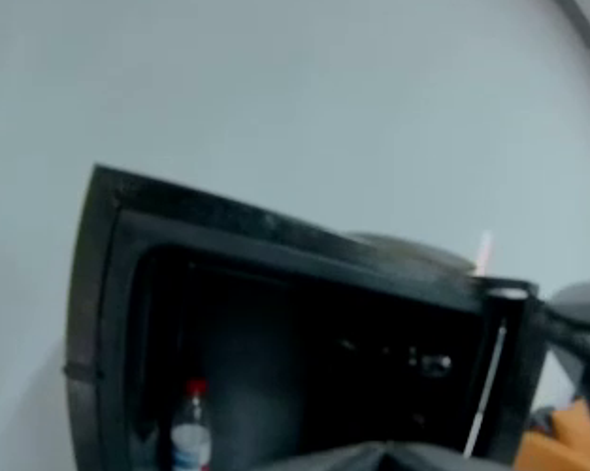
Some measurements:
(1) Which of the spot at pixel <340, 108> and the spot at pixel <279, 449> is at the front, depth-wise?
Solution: the spot at pixel <279, 449>
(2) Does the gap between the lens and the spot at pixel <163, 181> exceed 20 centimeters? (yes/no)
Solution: no
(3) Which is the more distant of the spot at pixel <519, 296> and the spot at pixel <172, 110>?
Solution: the spot at pixel <172, 110>
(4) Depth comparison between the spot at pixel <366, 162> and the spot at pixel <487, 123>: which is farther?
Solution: the spot at pixel <487, 123>
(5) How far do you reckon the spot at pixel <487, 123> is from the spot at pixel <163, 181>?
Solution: approx. 90.5 centimeters
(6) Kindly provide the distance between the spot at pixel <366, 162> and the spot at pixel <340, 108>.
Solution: approx. 13.0 centimeters
